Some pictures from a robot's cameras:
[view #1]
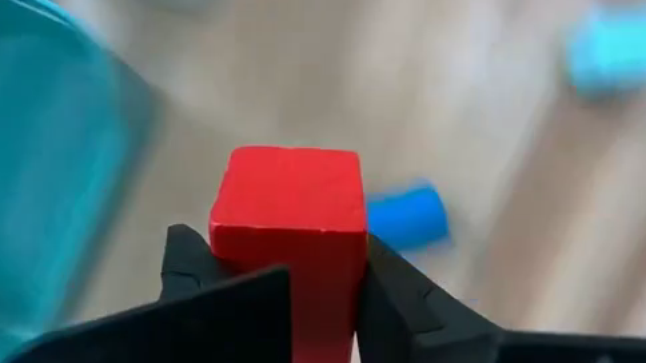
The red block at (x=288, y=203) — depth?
3.3 inches
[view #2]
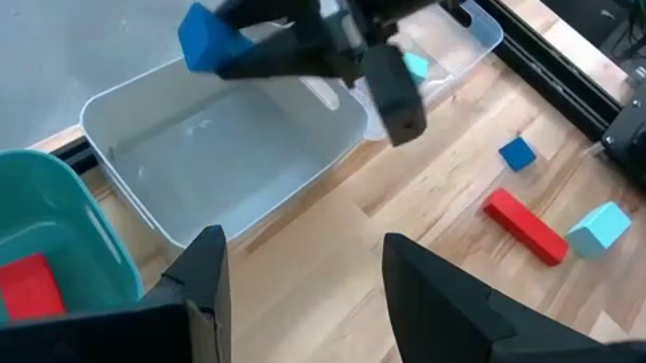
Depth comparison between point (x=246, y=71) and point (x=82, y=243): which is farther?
point (x=82, y=243)
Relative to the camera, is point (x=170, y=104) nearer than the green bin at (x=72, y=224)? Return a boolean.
false
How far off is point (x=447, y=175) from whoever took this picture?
18.3 inches
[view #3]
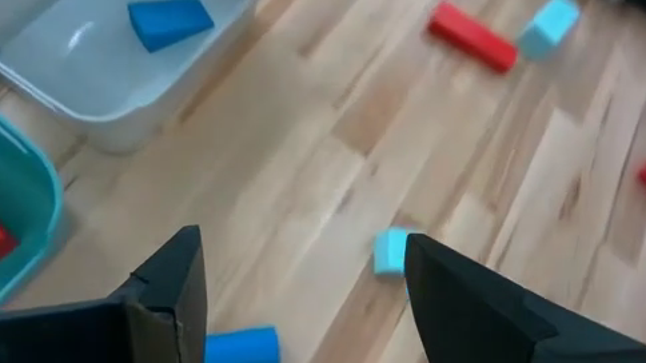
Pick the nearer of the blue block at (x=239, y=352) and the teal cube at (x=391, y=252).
the blue block
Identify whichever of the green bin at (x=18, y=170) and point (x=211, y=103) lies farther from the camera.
point (x=211, y=103)
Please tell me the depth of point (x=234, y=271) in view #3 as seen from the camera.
12.1 inches
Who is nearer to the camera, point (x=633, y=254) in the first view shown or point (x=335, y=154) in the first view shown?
point (x=335, y=154) in the first view shown
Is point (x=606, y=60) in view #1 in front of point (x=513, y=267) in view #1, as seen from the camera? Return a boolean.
true
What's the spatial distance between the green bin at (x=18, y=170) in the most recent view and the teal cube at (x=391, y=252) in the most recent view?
10.4 inches
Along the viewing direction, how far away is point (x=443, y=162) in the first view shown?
9.5 inches
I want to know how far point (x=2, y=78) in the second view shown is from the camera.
48.6 inches
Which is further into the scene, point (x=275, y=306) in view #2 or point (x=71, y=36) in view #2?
point (x=71, y=36) in view #2
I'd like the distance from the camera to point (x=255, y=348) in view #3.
10.6 inches
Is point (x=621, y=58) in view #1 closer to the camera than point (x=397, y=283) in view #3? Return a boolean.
true
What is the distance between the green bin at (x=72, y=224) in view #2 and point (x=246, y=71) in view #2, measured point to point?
7.2 inches
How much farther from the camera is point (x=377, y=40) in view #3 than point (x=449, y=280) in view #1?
6.3 inches
